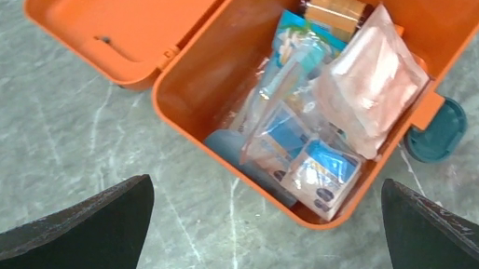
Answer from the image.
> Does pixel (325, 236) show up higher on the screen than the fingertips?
No.
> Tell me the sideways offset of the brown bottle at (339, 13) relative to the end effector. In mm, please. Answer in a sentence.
Centering the tool tip on the brown bottle at (339, 13) calls for a sideways translation of 57 millimeters right.
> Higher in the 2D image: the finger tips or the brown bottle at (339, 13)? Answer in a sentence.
In the 2D image, the brown bottle at (339, 13) appears higher than the finger tips.
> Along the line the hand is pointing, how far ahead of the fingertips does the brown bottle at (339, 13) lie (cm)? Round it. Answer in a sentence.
For the fingertips to be even with the brown bottle at (339, 13), the arm must advance 25 centimeters.
